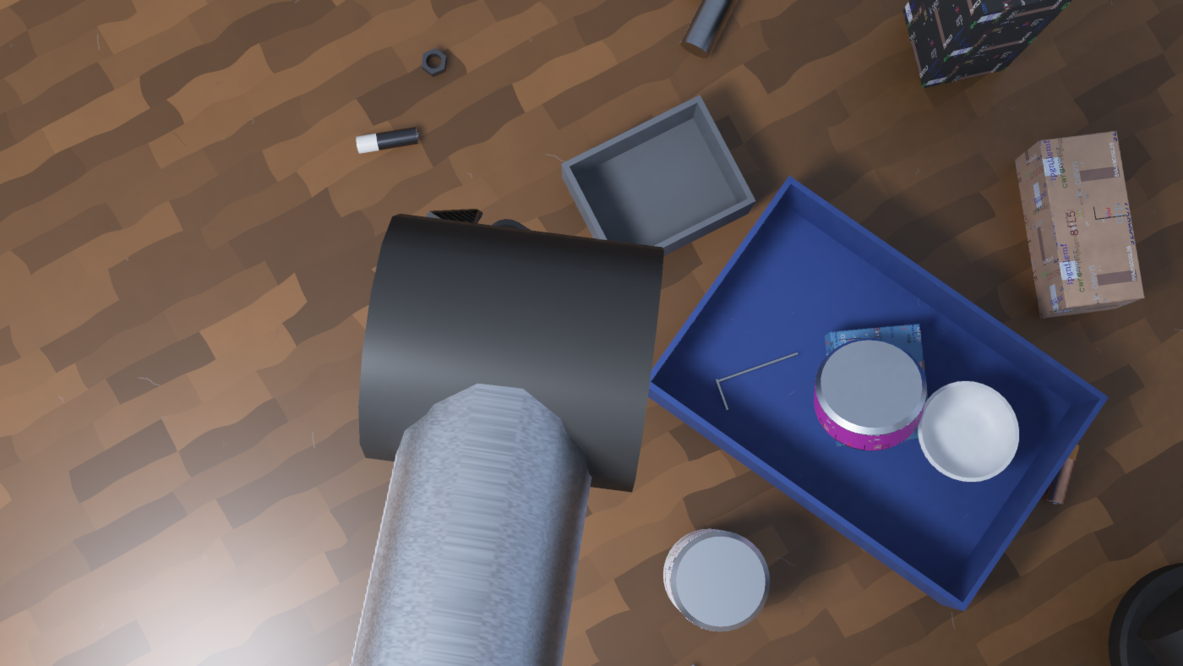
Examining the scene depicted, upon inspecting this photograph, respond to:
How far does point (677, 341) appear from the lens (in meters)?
1.218

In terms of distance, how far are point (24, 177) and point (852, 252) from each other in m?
0.688

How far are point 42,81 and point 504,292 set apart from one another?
2.681 ft

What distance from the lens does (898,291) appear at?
4.253 ft

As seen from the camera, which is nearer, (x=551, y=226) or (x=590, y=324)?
(x=590, y=324)

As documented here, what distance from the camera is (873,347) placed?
1225 millimetres

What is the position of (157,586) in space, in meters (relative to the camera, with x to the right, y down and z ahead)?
(-0.350, 0.205, 1.269)

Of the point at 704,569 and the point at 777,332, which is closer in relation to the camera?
the point at 704,569

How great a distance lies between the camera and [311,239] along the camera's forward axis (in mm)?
1301

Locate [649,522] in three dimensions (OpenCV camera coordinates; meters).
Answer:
(0.047, 0.154, 1.277)

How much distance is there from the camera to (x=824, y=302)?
4.249 ft

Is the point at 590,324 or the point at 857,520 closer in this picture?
the point at 590,324

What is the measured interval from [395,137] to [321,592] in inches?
14.80

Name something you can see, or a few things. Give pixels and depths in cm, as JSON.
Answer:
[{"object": "battery", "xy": [1062, 480], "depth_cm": 126.9}, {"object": "box", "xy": [1079, 225], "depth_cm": 123.3}]

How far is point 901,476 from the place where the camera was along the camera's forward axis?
1280 millimetres

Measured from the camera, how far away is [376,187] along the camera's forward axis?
1.306m

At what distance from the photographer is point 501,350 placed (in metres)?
0.635

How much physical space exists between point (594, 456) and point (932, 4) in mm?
712
